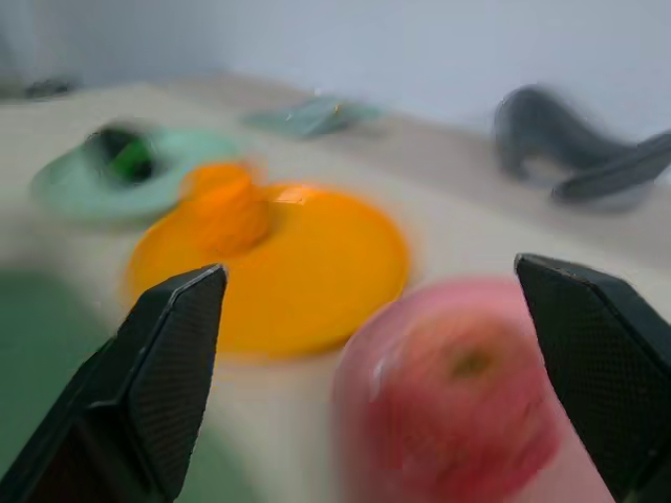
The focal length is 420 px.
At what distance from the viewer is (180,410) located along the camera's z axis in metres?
0.071

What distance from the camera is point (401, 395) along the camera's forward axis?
209 mm

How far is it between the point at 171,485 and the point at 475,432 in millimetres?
165

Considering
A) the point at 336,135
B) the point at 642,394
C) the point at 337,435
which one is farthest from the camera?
the point at 336,135

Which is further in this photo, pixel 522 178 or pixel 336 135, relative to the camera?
pixel 336 135

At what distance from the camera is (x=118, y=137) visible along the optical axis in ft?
1.274

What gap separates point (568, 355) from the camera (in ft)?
0.259

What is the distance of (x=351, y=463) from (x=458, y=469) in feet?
0.153

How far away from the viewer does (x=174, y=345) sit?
0.228 feet

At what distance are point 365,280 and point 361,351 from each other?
0.070 m

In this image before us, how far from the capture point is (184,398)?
2.86 inches

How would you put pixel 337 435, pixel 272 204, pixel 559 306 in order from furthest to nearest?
pixel 272 204
pixel 337 435
pixel 559 306

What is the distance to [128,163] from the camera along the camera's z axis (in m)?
0.391

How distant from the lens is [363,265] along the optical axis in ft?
0.979

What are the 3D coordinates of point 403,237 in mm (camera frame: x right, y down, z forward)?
(54, -10, 310)

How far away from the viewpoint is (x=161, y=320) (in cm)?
6.8

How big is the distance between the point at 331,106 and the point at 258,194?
13.09 inches

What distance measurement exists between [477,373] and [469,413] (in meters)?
0.026

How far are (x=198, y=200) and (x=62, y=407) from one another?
244mm

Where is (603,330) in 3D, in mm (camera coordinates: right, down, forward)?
(46, 13, 69)

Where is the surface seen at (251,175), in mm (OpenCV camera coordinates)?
(-60, -57, 313)

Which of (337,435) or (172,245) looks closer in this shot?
(337,435)

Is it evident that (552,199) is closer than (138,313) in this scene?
No
